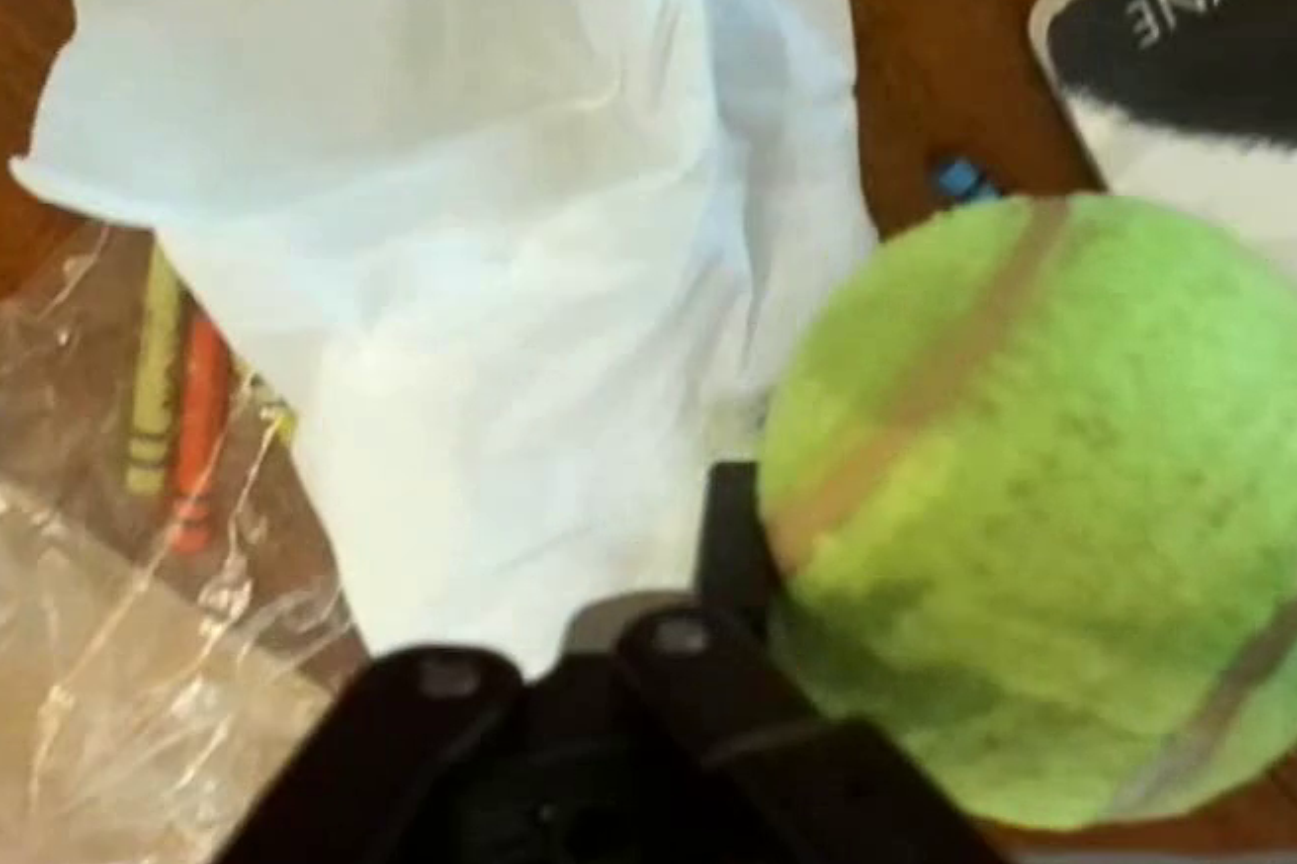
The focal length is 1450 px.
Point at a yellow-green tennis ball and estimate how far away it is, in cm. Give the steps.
Pixel: (1068, 469)
Endpoints: (1049, 200), (1102, 821)
Size in pixels = sqrt((1102 - 1049)^2 + (821 - 200)^2) = 623 px
Real size: about 5.7 cm
Distance = focal length * real size / size in pixels = 1450 * 5.7 / 623 = 13.3 cm
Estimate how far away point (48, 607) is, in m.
0.29
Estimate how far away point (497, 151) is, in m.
0.26
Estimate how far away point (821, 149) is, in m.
0.30
